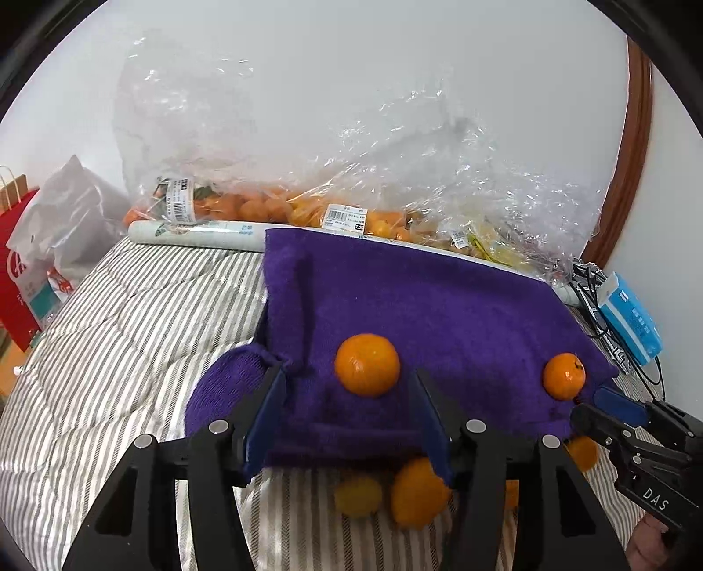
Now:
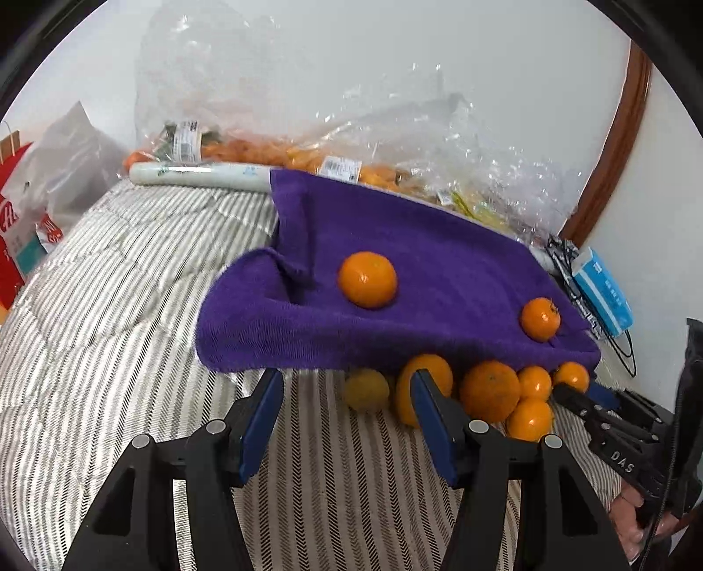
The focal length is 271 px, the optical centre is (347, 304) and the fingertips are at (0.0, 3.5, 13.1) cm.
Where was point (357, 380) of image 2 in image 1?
[350, 491]
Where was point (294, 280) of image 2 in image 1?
[285, 371]
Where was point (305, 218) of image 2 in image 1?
[300, 291]
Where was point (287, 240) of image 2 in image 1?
[277, 322]
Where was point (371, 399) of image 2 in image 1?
[364, 510]
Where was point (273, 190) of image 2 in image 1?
[266, 259]
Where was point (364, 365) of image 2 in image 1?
[359, 467]
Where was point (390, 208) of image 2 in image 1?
[398, 263]
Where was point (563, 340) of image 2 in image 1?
[588, 392]
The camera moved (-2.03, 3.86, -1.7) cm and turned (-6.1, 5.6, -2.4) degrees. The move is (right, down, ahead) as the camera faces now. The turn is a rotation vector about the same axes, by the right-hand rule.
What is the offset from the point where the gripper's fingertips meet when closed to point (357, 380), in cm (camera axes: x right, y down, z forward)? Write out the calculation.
In image 1: (350, 491)
Lens distortion: too large to triangulate
Depth: about 13.6 cm
Right of the camera = (x - centre x) * depth / focal length = (357 - 347) * 13.6 / 271 = 0.5 cm
Down from the camera = (y - centre y) * depth / focal length = (380 - 304) * 13.6 / 271 = 3.8 cm
Offset = (right, down, depth) - fingertips = (0.5, 3.8, 13.6) - (0.0, 3.5, 13.1) = (0.5, 0.3, 0.5) cm
Between the fingers? yes
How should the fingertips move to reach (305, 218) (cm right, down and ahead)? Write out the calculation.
In image 1: (300, 291)
Lens distortion: too large to triangulate
Depth: about 22.7 cm
Right of the camera: about -3.7 cm
Down from the camera: about -7.6 cm
Offset = (right, down, depth) - fingertips = (-3.7, -7.6, 22.7) - (0.0, 3.5, 13.1) = (-3.7, -11.1, 9.6) cm
Between the fingers? no
